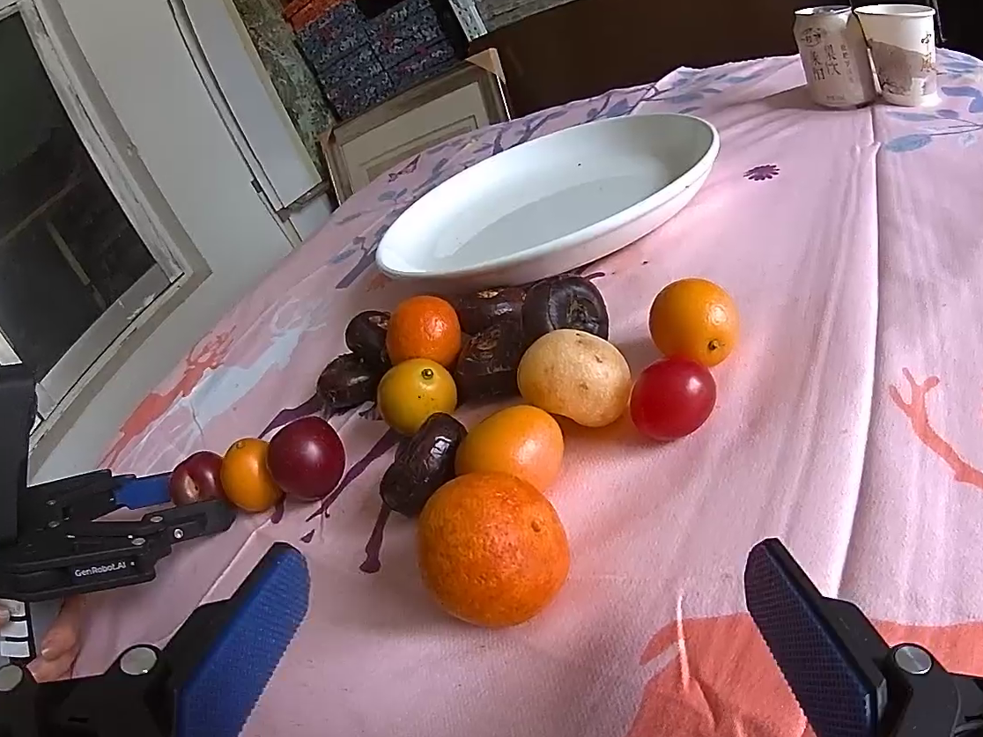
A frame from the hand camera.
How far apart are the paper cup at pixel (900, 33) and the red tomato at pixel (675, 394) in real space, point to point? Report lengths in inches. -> Around 14.9 inches, point to point.
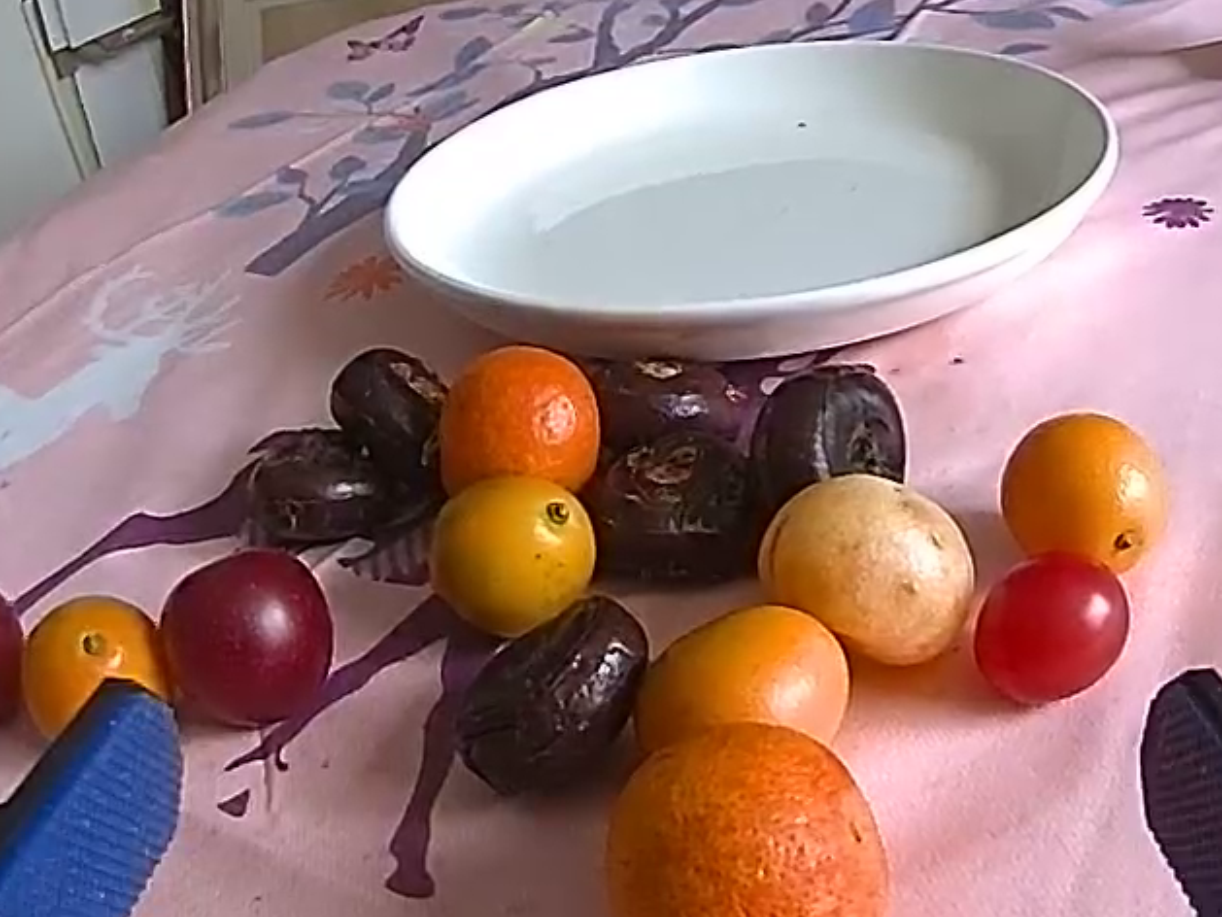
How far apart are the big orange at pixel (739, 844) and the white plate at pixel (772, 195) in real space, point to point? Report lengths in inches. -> Around 12.5 inches, point to point.
